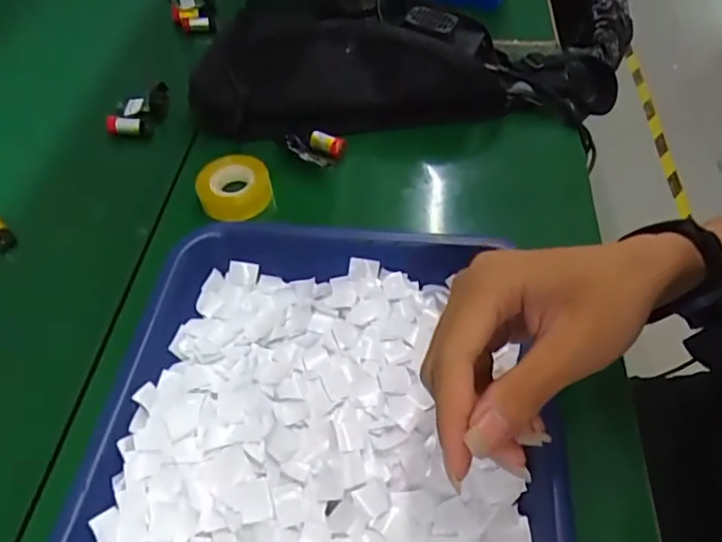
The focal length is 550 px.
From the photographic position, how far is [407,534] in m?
0.275

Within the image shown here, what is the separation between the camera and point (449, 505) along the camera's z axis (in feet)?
0.923

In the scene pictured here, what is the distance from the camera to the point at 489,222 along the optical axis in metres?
0.434

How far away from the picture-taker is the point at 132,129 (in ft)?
1.612

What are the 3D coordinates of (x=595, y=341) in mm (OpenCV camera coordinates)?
(96, 29, 224)

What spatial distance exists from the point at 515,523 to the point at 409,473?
0.057 m

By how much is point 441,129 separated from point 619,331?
1.043 ft

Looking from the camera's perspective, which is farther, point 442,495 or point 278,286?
point 278,286

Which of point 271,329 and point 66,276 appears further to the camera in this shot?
point 66,276

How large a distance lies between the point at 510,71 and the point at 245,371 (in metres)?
0.373

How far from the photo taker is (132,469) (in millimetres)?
294

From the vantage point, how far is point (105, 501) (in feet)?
0.929

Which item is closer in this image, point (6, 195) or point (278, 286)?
point (278, 286)

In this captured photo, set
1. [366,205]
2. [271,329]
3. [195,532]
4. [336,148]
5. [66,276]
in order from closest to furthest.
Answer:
[195,532]
[271,329]
[66,276]
[336,148]
[366,205]

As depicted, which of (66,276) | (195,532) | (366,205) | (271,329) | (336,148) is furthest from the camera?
(366,205)

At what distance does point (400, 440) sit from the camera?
294 mm

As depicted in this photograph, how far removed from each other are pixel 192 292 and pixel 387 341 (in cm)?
15.2

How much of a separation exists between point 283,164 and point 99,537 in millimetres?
322

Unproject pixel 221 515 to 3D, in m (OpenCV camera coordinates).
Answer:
(-0.071, 0.125, 0.280)

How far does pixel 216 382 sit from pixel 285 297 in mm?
77

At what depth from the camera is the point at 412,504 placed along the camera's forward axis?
0.922 ft

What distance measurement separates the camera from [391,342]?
34.1 centimetres

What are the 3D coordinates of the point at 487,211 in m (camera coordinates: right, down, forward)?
(0.101, -0.047, 0.437)
